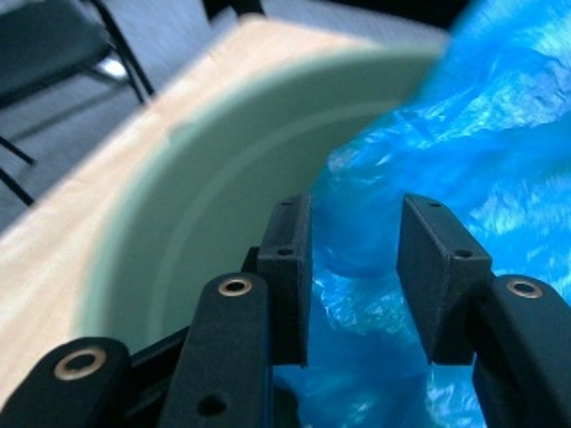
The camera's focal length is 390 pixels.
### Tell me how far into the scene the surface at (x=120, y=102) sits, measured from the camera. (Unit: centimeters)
Around 151.4 centimeters

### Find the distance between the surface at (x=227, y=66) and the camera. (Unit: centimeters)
Around 53.1 centimeters

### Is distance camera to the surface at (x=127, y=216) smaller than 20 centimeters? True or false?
True

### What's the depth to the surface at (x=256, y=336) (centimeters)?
Around 6.0 centimeters

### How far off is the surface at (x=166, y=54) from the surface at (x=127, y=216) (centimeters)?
Around 173.6 centimeters

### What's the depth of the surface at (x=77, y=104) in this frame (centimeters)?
Around 152.9 centimeters

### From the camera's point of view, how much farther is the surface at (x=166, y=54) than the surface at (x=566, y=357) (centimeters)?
Around 163.0 centimeters

